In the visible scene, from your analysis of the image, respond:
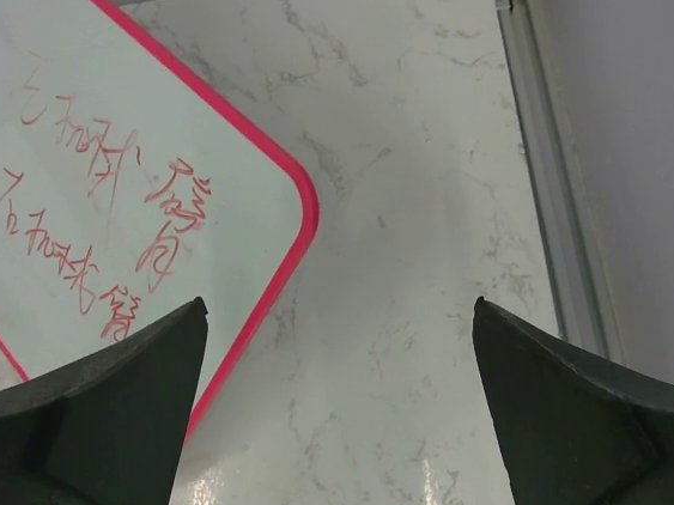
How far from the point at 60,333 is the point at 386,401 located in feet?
0.754

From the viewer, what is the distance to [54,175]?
286 millimetres

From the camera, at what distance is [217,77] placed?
1.410ft

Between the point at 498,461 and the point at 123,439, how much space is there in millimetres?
295

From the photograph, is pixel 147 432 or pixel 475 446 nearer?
pixel 147 432

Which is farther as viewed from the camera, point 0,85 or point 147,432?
point 0,85

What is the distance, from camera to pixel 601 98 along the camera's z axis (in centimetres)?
35.9

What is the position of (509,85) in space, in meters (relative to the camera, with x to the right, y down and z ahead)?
(0.145, -0.140, 0.387)

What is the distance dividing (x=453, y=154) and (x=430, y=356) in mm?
162

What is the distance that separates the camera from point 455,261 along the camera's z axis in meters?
0.358

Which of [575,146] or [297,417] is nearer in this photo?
[297,417]

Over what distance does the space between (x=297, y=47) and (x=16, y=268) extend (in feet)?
0.956

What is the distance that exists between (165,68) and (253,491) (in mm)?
286

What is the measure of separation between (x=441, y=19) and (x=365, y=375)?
0.315 m

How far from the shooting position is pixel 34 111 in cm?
28.5

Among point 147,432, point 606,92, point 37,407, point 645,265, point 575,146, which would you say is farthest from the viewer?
point 575,146

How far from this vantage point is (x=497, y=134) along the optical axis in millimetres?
379

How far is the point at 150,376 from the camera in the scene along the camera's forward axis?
10.7 centimetres

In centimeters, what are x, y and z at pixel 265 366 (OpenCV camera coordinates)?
(-5.5, 8.7, 35.9)

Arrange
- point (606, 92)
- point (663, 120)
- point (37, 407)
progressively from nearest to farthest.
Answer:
point (37, 407)
point (663, 120)
point (606, 92)

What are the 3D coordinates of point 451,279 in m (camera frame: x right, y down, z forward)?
(0.088, 0.020, 0.356)

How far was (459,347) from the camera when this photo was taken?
343mm

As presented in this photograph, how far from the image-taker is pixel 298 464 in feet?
1.110
